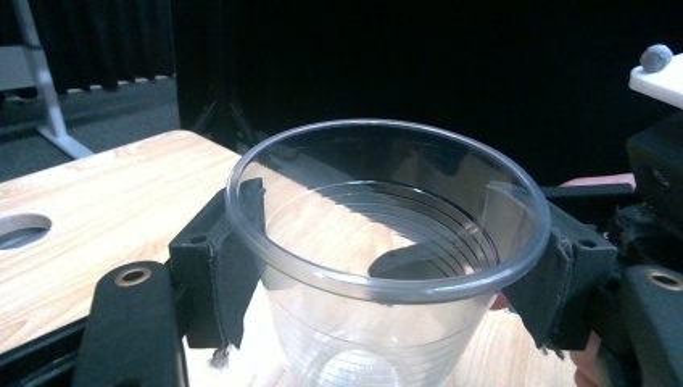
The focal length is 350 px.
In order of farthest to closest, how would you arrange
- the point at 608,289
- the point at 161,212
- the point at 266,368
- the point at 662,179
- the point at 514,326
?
the point at 161,212
the point at 514,326
the point at 266,368
the point at 662,179
the point at 608,289

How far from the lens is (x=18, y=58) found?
1.304 meters

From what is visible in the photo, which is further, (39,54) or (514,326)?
(39,54)

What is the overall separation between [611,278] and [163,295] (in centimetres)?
8.5

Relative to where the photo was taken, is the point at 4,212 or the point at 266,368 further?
the point at 4,212

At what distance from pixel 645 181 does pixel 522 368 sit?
8.94 inches

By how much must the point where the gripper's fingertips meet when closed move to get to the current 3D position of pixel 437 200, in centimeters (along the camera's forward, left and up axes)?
(1.0, -2.4, 0.5)

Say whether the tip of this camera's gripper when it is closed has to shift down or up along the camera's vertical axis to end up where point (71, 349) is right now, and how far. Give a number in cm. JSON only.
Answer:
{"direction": "down", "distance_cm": 1.9}

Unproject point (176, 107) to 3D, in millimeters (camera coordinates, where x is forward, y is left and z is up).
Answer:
(2036, 966, 507)

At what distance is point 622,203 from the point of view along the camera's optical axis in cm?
13.6

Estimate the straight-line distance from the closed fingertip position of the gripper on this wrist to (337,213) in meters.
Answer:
0.022

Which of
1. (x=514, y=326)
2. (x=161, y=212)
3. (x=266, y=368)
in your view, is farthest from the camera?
(x=161, y=212)

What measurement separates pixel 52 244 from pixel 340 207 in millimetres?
316

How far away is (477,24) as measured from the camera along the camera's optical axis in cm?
78.0

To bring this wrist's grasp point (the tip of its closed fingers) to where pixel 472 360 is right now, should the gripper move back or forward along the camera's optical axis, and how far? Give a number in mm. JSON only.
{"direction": "forward", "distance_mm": 174}

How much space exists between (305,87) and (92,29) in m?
1.559

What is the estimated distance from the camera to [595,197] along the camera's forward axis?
0.138 metres

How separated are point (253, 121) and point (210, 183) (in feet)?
3.138

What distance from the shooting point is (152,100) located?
2.054 meters

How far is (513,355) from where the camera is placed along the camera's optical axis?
298mm

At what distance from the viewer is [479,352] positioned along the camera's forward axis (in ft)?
0.970

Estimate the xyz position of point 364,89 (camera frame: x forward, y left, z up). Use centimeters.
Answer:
(99.2, -6.6, 29.6)

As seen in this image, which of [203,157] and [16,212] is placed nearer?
[16,212]

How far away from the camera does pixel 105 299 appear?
0.203 feet

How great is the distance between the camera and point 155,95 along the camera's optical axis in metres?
2.120

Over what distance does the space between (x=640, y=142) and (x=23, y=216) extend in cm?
46.3

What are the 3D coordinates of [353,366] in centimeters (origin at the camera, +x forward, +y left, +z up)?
(7.4, -0.3, -3.7)
